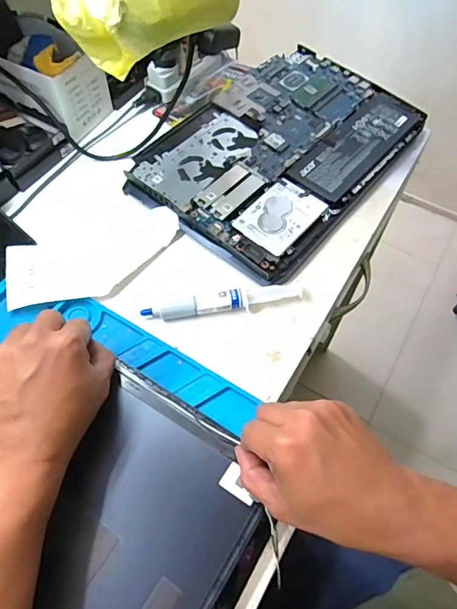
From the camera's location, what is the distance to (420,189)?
152.3 centimetres

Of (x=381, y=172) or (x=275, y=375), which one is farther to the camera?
(x=381, y=172)

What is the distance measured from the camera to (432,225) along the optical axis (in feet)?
4.942

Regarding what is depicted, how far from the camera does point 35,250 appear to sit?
0.492m

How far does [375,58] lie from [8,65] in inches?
47.71

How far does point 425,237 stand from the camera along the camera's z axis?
4.888 ft

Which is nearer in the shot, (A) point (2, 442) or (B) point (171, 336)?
(A) point (2, 442)

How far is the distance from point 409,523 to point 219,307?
0.256 metres

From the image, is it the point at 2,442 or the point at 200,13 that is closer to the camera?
the point at 2,442

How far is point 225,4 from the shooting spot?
0.405m

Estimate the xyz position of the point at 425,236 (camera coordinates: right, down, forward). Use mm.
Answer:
(686, -238, 1491)

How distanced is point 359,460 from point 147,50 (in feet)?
1.180

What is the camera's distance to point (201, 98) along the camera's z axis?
64.4 centimetres

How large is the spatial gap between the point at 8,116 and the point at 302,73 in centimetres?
42.6

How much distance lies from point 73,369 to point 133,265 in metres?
0.184

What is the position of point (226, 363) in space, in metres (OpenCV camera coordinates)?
(-0.002, 0.061, 0.442)

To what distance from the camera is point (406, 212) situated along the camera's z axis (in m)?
1.528

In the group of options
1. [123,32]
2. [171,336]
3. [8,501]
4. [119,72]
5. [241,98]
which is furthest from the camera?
[241,98]

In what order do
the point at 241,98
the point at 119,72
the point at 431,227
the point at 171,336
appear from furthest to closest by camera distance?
the point at 431,227 > the point at 241,98 > the point at 171,336 > the point at 119,72

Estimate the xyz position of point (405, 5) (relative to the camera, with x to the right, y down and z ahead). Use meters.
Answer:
(0.516, -0.874, 1.249)

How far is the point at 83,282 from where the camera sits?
473 mm

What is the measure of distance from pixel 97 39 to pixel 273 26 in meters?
1.301

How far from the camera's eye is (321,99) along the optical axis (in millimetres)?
616
